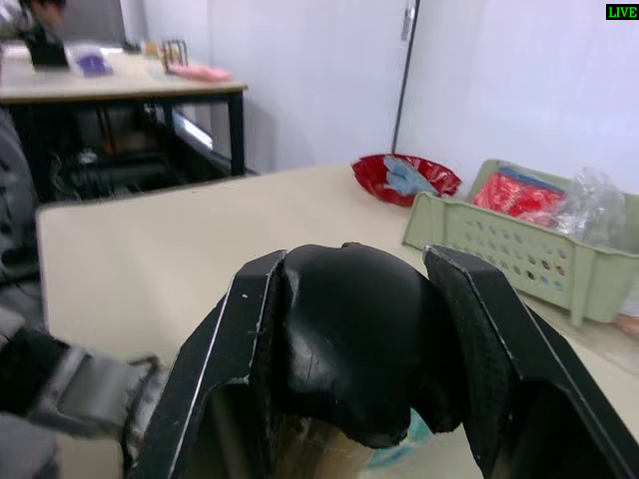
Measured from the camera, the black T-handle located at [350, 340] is 0.069 meters away.
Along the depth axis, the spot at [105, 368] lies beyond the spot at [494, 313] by 0.245 meters.
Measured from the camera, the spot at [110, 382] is 0.305 meters away.
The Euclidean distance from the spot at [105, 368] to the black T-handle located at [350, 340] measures 0.313 meters.
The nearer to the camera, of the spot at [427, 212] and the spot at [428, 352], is the spot at [428, 352].
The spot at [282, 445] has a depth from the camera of 0.076 meters.
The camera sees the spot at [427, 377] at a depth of 0.069 meters.
